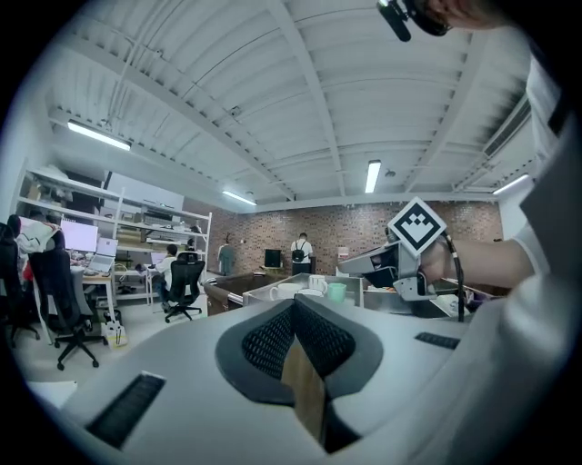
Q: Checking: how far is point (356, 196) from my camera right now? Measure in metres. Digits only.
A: 3.401
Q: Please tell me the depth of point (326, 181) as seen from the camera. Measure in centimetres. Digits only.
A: 321.6
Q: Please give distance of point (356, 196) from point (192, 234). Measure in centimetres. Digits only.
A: 405.9
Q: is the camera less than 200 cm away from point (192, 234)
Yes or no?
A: No
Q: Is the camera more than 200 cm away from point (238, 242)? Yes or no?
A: Yes
